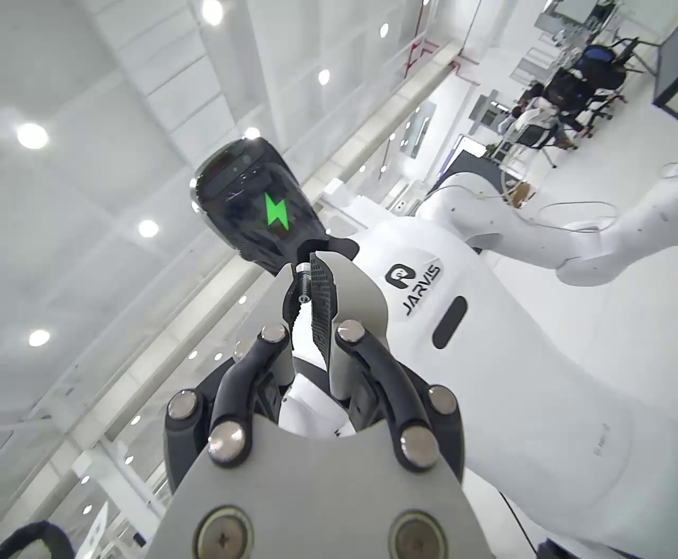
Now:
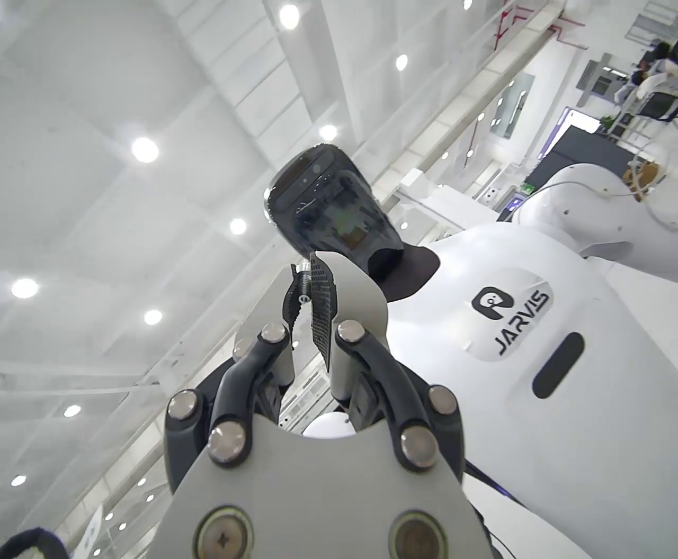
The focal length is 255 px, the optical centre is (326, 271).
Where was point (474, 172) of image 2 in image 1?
[387, 186]
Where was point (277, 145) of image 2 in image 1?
[194, 142]
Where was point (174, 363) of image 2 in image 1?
[68, 391]
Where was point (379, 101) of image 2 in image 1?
[302, 110]
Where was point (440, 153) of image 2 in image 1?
[358, 166]
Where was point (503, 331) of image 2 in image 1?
[409, 297]
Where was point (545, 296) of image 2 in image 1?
[438, 269]
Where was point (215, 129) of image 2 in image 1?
[119, 118]
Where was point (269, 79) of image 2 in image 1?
[185, 71]
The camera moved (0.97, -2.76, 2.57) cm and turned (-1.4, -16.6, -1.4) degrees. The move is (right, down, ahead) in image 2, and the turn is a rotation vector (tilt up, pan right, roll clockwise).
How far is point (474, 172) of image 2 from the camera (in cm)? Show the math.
Match in image 1: (387, 186)
Lens distortion: too large to triangulate
Depth by eye ≈ 622.1 cm
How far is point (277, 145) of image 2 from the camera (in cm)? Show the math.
Match in image 1: (194, 142)
Lens distortion: small
With the camera's turn undone = (194, 142) rotated by (1.4, 16.6, 1.4) degrees = (279, 145)
Parallax in x = 279 - 277 = 2 px, too small to triangulate
Depth by eye ≈ 367.9 cm
